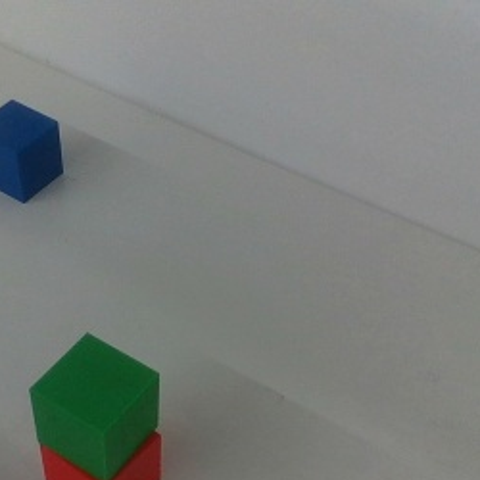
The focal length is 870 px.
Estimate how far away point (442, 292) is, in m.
0.64
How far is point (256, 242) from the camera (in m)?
0.67
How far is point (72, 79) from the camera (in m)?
0.81
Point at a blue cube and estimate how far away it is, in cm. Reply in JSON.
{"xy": [16, 141], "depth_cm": 66.6}
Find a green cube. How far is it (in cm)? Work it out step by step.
Pixel: (98, 390)
Edge pixels: (62, 456), (127, 355)
Span in pixels = √((127 − 62)² + (456 − 355)²) = 120 px
Actual span ≈ 6.8 cm
Distance from the camera = focal length × actual span ÷ span in pixels = 870 × 6.8 ÷ 120 = 49.3 cm
